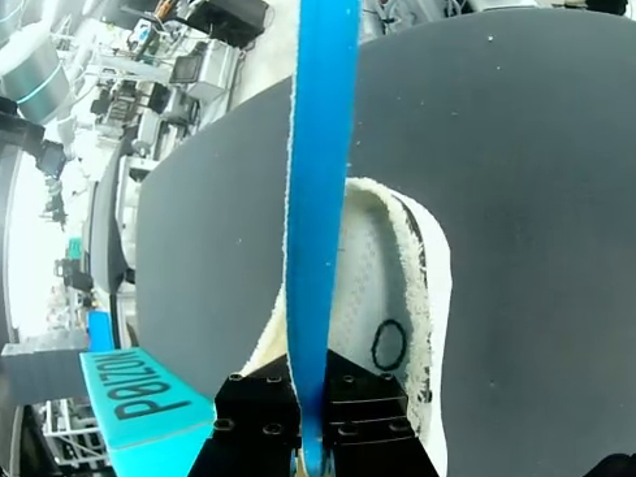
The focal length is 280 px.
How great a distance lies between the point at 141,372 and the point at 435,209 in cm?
48.4

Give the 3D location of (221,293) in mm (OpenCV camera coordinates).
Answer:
(-103, 58, 278)

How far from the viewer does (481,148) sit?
133 mm

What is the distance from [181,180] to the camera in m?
0.38

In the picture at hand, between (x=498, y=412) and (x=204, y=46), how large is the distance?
2177mm

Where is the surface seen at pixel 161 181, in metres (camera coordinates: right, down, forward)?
(-0.286, -0.110, 0.441)

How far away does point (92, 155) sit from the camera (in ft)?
10.90

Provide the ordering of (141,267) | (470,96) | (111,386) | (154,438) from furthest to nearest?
(141,267), (111,386), (154,438), (470,96)

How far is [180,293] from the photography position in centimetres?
35.1

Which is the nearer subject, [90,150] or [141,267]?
[141,267]

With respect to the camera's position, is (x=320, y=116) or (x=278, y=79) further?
(x=278, y=79)

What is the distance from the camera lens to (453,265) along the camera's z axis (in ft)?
0.46

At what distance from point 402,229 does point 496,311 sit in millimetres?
78

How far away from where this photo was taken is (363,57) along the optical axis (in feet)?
0.62

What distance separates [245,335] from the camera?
0.25 metres

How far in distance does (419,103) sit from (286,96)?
13.6cm

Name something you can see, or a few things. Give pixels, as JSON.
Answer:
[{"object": "shoe", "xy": [406, 299]}]

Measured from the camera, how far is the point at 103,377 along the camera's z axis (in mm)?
300
